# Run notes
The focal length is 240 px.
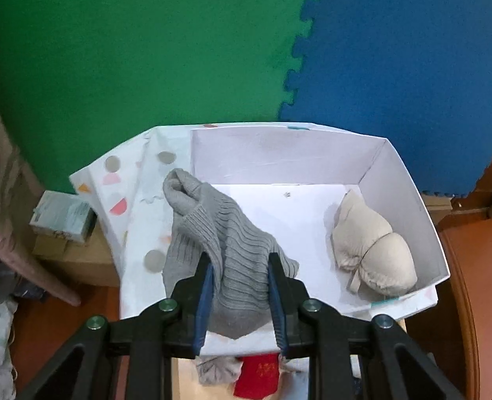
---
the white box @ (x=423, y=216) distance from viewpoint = 0.25 metres.
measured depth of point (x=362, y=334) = 0.07 metres.
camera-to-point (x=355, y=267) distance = 0.29 metres.
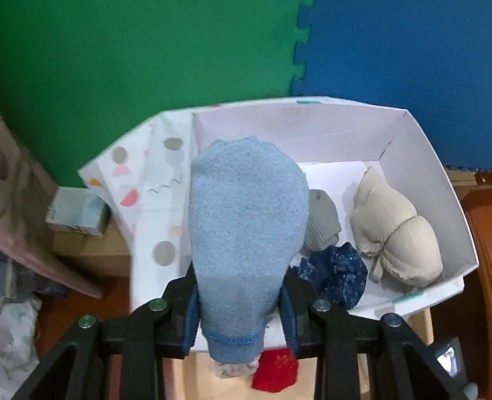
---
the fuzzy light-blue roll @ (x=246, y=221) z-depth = 0.09 metres.
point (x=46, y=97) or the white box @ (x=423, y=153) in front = The white box @ (x=423, y=153).
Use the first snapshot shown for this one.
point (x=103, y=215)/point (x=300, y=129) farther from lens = Point (x=103, y=215).
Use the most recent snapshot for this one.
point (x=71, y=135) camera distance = 0.43 metres.
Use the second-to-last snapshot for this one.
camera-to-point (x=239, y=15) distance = 0.30 metres.
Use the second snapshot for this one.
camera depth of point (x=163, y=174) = 0.34 metres.
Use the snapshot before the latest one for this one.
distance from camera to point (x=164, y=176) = 0.36 metres.
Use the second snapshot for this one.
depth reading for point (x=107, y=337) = 0.06 metres.
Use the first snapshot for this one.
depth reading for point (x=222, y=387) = 0.31 metres.
